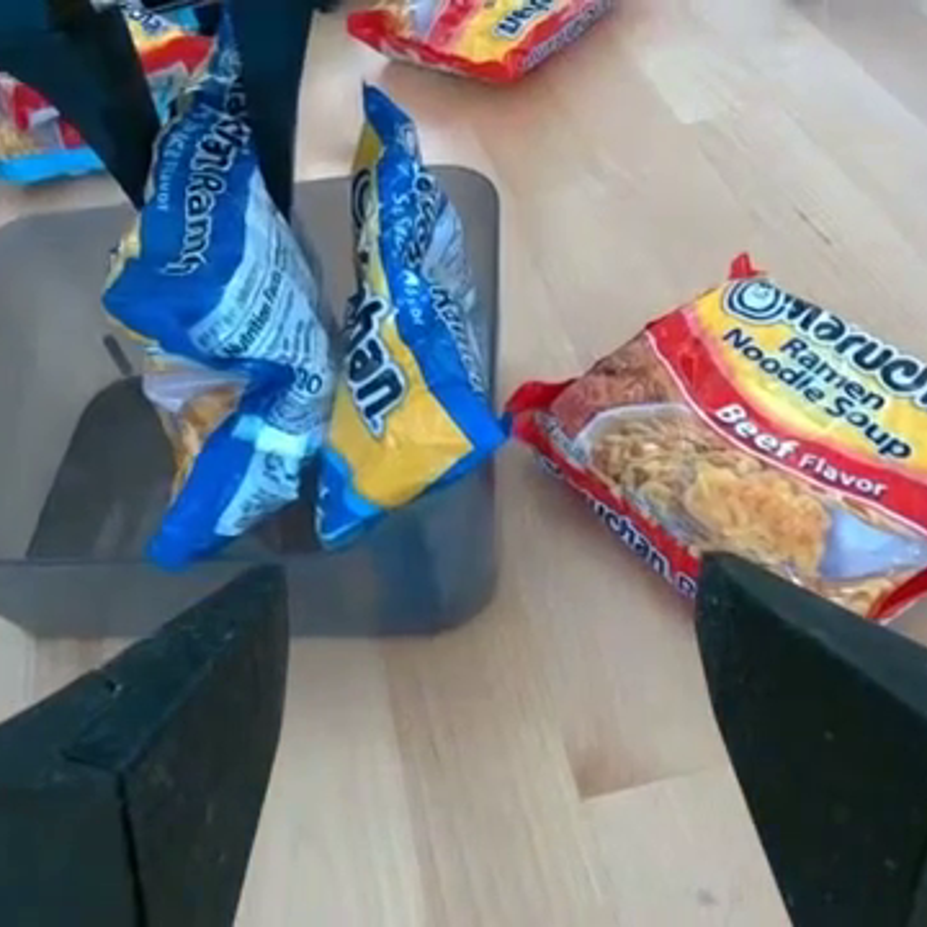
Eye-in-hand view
<question>To get to the red-banded packet at (760, 436), must the blue-banded packet at (212, 287) move right or left in the picture?</question>
<answer>right</answer>
<question>Is the straight-line distance between the gripper's fingertips and the dark grey plastic bin at (24, 518) at most 6 in? (Y/N)</question>
<answer>N</answer>
<question>The blue-banded packet at (212, 287) doesn't move. Which direction in the frame, up or down, does the dark grey plastic bin at (24, 518) have to travel to reach it?</question>
<answer>up</answer>
<question>Using the dark grey plastic bin at (24, 518) as the baseline, is the blue-banded packet at (212, 287) farther from the camera or closer to it?</question>
<answer>closer</answer>
<question>With respect to the picture, does the blue-banded packet at (212, 287) head down or up to reach the red-banded packet at (760, 436)?</question>
<answer>down</answer>
